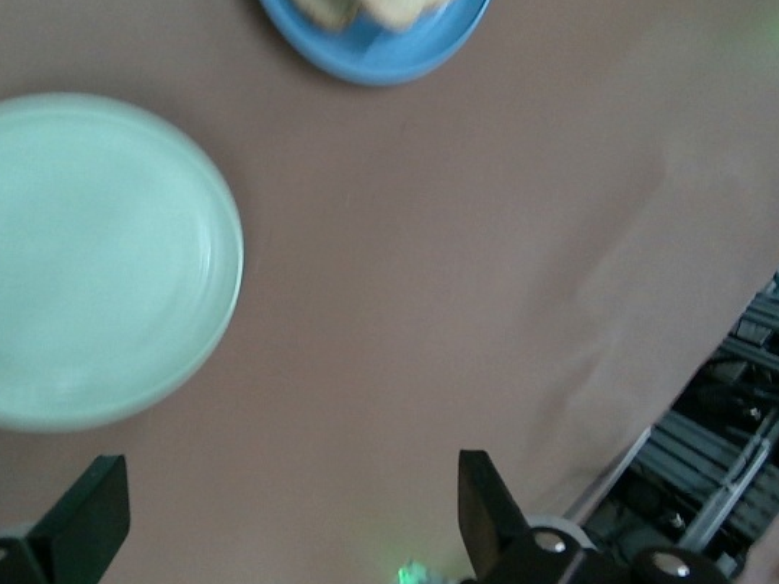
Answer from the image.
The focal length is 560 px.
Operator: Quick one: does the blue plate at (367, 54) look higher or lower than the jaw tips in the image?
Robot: higher
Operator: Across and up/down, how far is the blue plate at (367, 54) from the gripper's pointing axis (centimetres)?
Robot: right by 3.4 centimetres; up by 18.1 centimetres
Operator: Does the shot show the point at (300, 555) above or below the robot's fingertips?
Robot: below
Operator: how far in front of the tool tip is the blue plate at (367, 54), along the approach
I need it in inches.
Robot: 9.5 inches
